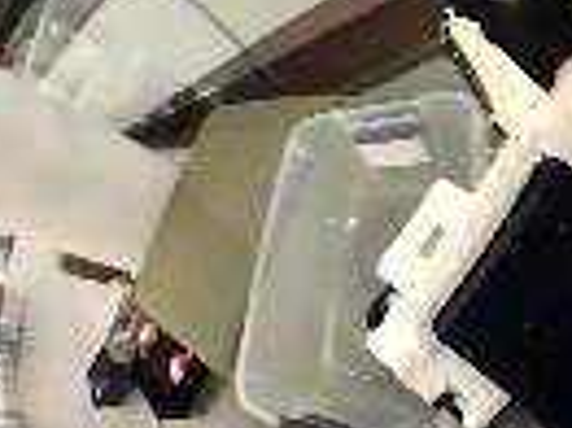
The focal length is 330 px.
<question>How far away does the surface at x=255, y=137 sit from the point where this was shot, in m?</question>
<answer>approximately 0.995 m</answer>
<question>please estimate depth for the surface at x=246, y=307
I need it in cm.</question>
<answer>approximately 75.0 cm</answer>
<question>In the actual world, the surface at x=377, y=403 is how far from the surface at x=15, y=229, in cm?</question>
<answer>approximately 127.5 cm</answer>
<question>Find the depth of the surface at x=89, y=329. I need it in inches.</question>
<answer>approximately 98.2 in</answer>
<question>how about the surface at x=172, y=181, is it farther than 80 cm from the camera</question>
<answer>yes</answer>
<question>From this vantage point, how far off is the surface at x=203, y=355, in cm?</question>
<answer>approximately 77.9 cm</answer>
